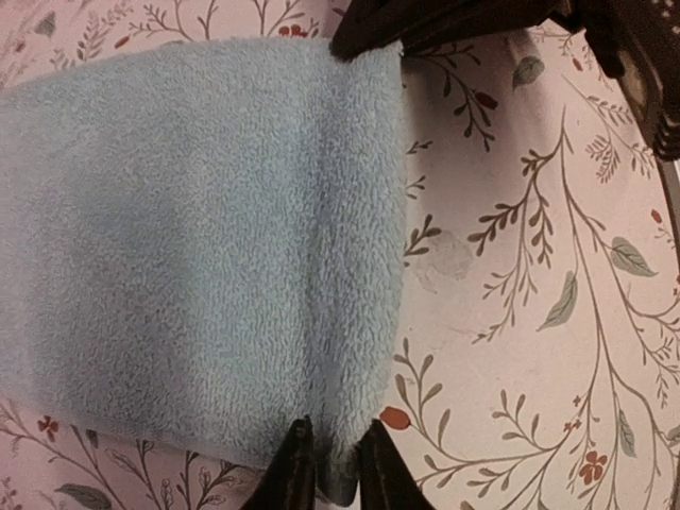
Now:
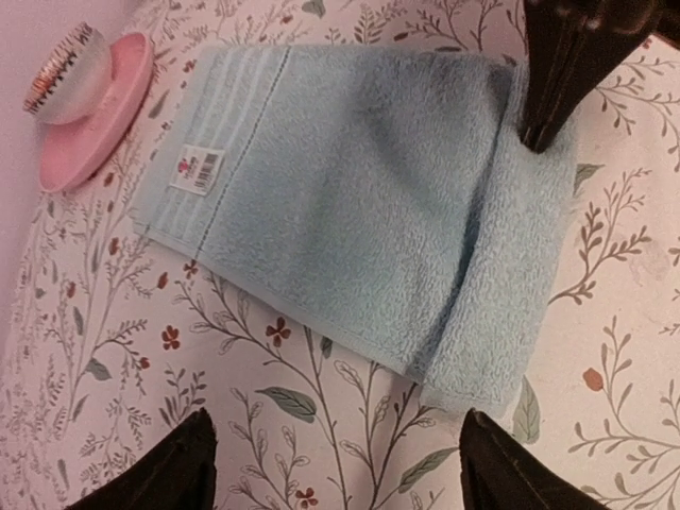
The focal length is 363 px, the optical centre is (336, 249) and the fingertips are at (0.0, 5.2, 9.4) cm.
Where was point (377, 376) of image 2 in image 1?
[149, 459]
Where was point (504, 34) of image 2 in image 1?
[237, 14]
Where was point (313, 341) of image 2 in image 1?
[80, 432]
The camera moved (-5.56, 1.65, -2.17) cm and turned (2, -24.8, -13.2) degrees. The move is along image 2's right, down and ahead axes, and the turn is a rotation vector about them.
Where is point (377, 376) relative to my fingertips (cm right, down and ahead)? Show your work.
Match in image 1: (149, 459)
Lens distortion: too large to triangulate
Depth ~ 15.6 cm
Right of the camera ~ 1.8 cm
Down from the camera ~ 5.7 cm
Offset = (right, down, depth) - fingertips = (1.8, 5.7, 15.6) - (0.0, 5.2, 9.4) = (1.8, 0.5, 6.2) cm
Is that point where the fingertips would close? no
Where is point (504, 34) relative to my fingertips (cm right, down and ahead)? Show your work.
Match in image 1: (237, 14)
Lens distortion: too large to triangulate
Depth ~ 17.6 cm
Right of the camera ~ 10.1 cm
Down from the camera ~ -12.9 cm
Offset = (right, down, depth) - fingertips = (10.1, -12.9, 17.6) - (0.0, 5.2, 9.4) = (10.1, -18.1, 8.2) cm
Is that point where the fingertips would close? no
